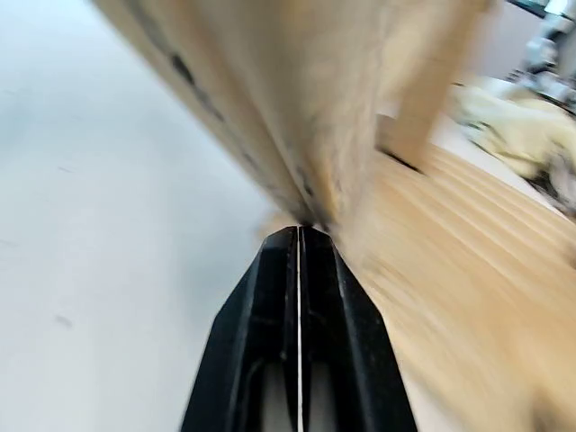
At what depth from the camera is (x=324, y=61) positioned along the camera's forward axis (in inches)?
2.68

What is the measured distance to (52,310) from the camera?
0.474 feet

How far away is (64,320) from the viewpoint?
14.3cm

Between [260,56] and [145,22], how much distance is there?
0.86 inches

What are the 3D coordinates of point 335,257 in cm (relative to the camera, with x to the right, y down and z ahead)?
(1.1, 0.9, 7.4)

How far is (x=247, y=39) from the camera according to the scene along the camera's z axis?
0.055 metres

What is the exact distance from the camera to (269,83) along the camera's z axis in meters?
0.063

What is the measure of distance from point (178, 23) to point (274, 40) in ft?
0.060

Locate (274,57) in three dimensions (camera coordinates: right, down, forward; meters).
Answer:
(-0.004, -0.036, 0.059)

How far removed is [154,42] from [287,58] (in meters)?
0.027

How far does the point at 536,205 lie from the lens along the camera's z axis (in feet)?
1.094

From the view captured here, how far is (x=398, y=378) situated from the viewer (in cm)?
5.4

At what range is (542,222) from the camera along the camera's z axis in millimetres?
303

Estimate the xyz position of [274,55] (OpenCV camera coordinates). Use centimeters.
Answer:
(-0.4, -3.7, 5.9)

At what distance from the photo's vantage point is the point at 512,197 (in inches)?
12.95
